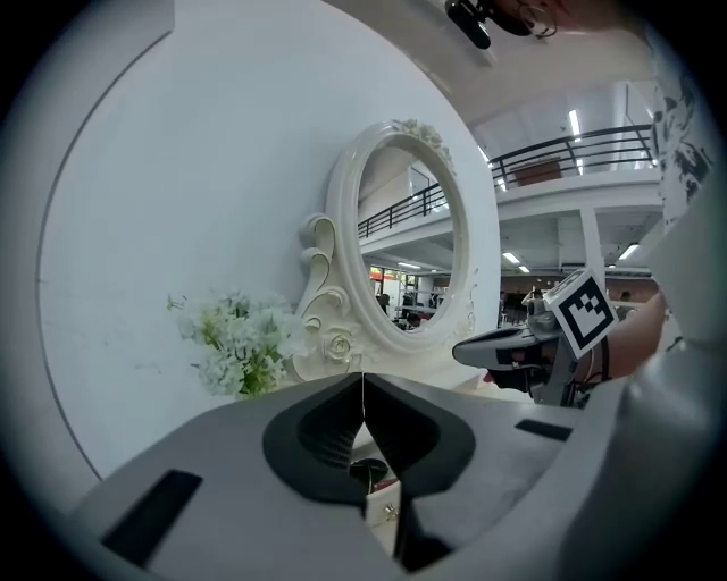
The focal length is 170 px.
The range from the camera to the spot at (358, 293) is 32 centimetres.
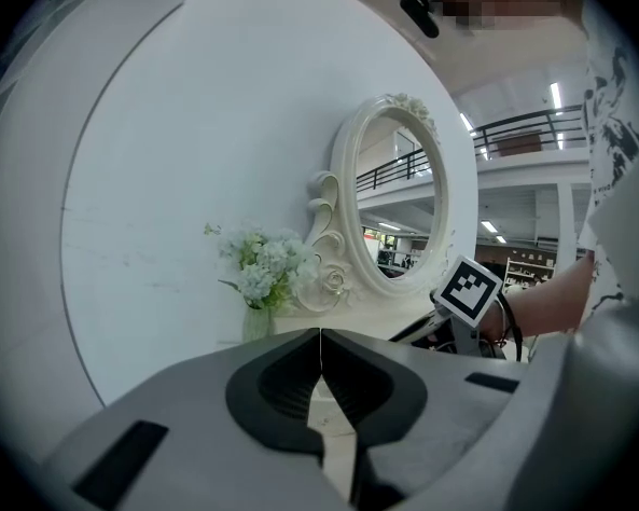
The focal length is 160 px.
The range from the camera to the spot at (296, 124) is 33 centimetres.
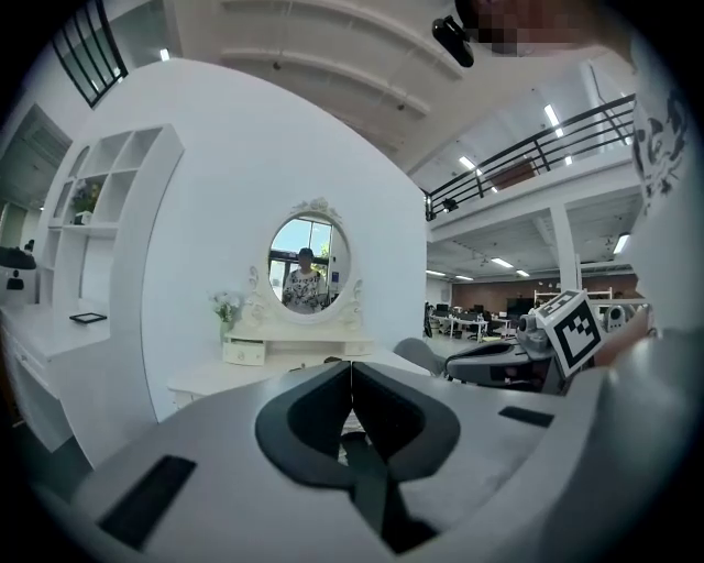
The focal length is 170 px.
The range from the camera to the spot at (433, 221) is 349 centimetres.
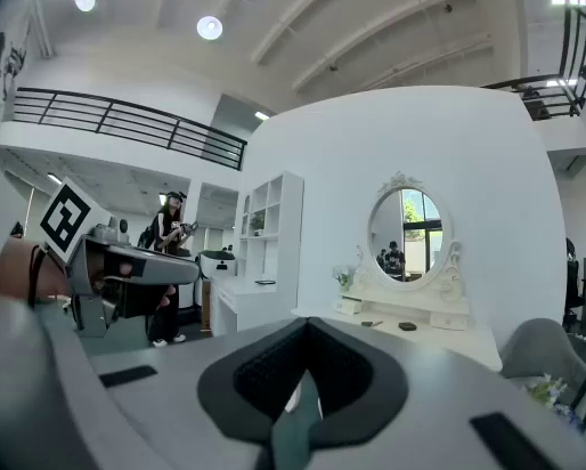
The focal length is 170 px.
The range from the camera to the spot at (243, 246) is 222 centimetres.
